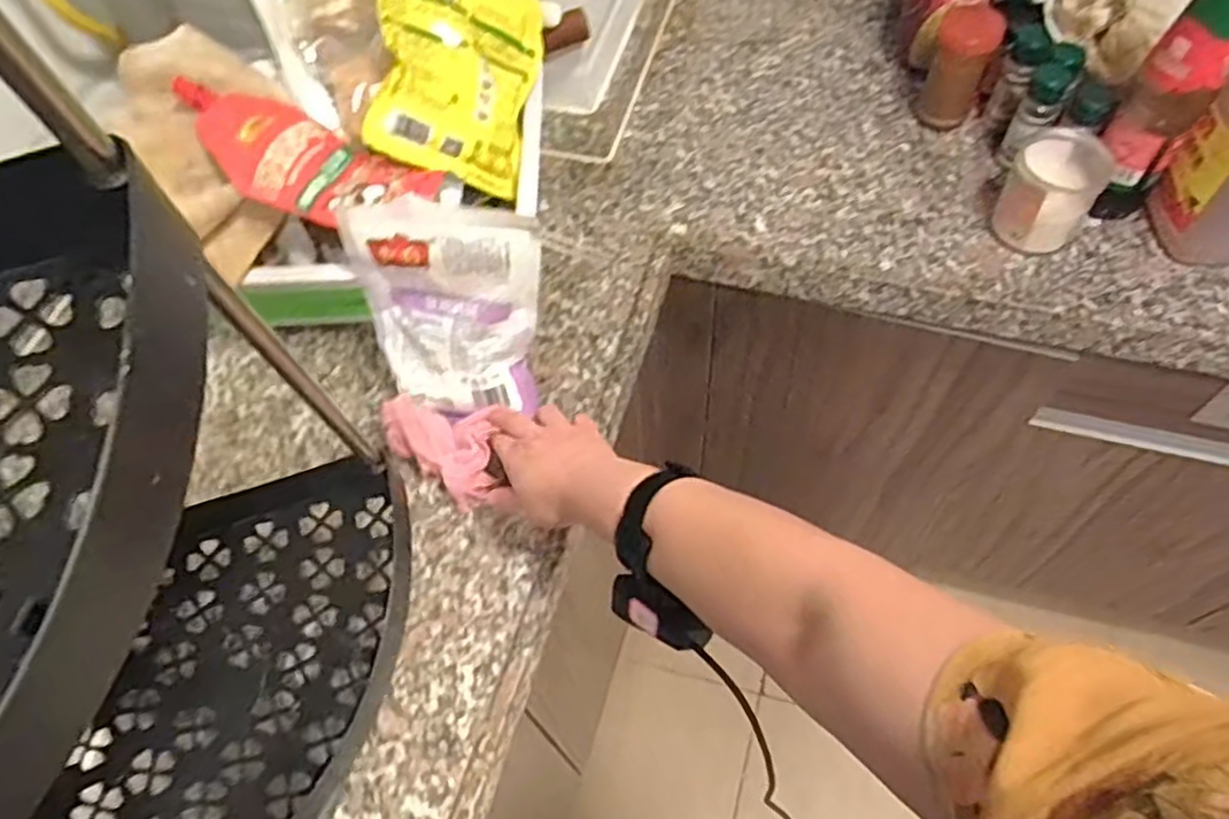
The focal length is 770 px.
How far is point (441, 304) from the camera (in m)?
0.61
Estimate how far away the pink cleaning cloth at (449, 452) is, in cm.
66.8
